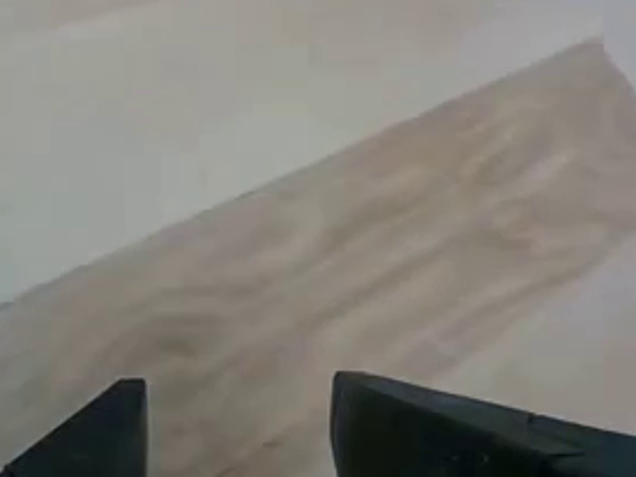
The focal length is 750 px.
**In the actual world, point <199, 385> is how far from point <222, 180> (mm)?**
about 38 mm

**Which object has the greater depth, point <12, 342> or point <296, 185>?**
point <296, 185>

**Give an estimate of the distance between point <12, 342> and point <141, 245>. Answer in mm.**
about 27 mm

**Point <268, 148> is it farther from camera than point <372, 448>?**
yes

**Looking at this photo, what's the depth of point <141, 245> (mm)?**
about 122 mm

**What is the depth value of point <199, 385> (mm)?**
about 118 mm

